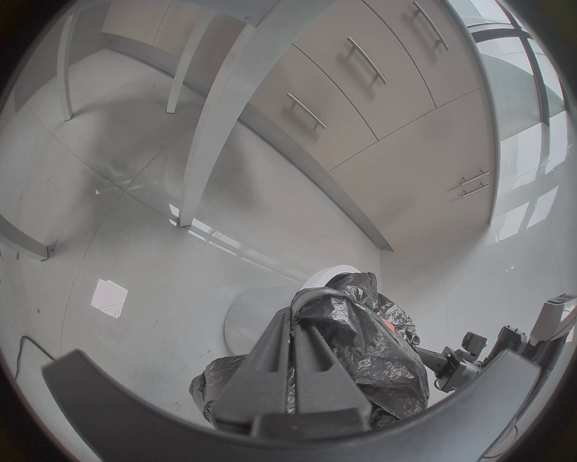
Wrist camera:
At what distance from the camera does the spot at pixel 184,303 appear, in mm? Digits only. 257
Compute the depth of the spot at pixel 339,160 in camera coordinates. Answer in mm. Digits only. 529
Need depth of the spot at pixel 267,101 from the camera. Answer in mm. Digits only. 397
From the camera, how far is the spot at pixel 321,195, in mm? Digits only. 715
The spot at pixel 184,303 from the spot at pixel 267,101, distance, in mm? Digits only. 587
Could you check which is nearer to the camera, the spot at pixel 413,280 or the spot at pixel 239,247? spot at pixel 239,247
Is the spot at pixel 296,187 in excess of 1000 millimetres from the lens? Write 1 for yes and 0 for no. 0
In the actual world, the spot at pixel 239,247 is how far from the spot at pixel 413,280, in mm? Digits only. 999
